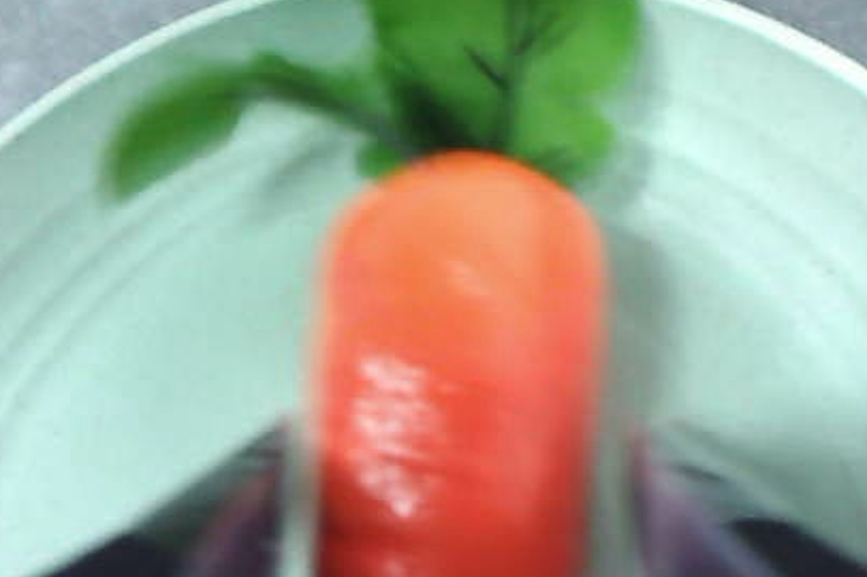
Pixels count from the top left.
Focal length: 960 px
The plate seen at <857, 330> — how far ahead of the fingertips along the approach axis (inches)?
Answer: 0.5 inches
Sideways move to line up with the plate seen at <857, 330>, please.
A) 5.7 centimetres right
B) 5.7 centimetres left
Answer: A
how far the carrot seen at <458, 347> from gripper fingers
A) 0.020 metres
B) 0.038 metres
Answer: A
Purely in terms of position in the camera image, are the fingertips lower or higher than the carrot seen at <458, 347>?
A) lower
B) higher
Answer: A
